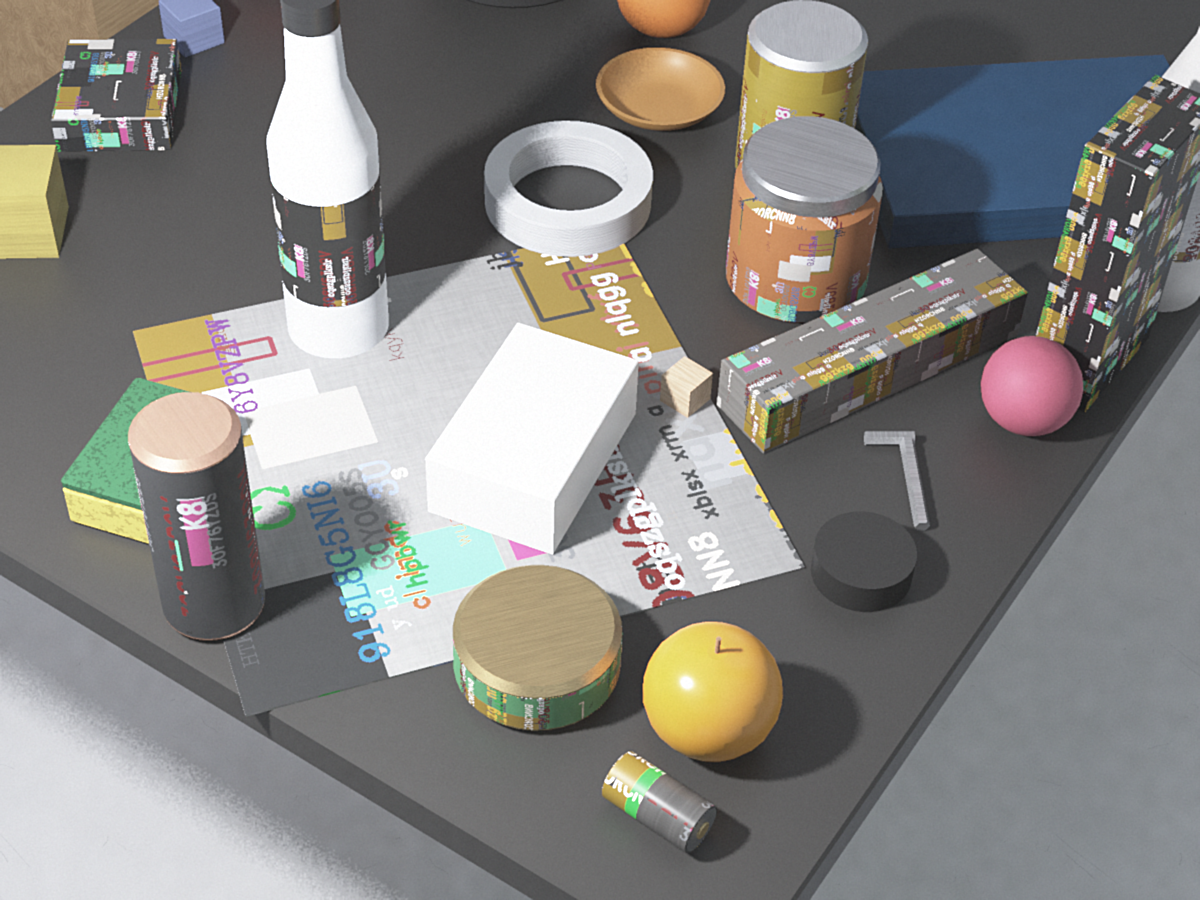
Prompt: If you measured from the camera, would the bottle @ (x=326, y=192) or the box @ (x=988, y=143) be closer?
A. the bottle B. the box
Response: A

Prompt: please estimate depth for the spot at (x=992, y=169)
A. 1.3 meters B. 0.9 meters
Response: A

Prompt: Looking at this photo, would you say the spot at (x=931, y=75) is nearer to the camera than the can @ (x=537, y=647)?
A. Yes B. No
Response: B

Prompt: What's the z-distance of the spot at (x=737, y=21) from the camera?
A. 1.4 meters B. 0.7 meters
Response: A

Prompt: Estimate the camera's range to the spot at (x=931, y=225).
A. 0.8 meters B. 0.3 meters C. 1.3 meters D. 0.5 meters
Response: C

